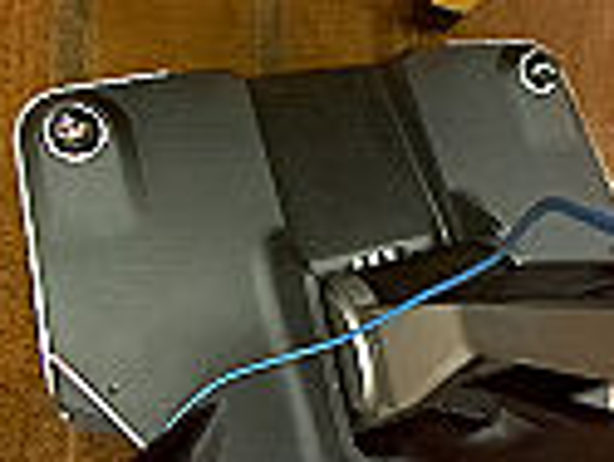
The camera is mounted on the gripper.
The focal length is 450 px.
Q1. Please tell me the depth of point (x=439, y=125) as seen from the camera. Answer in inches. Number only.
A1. 20.5

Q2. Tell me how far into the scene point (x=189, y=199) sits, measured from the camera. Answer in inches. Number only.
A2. 16.5

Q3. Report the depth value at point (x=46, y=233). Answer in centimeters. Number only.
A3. 38.2

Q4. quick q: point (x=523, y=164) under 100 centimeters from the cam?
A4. Yep.

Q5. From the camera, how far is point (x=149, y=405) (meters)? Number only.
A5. 0.367

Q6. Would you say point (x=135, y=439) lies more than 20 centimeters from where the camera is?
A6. Yep.

